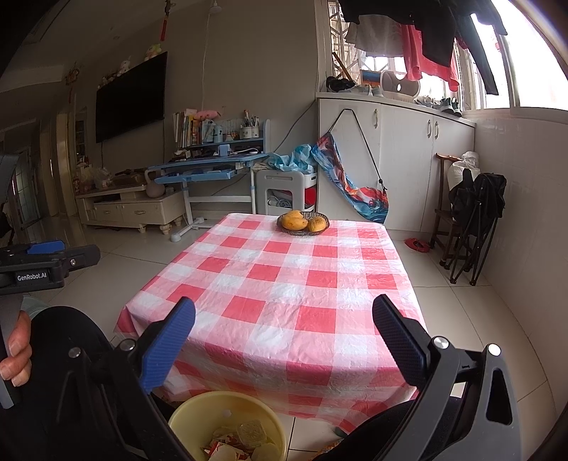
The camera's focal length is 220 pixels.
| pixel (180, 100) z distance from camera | 1.5 metres |
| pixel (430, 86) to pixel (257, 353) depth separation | 1.0 metres |
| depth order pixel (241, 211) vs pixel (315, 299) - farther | Pixel (241, 211) |
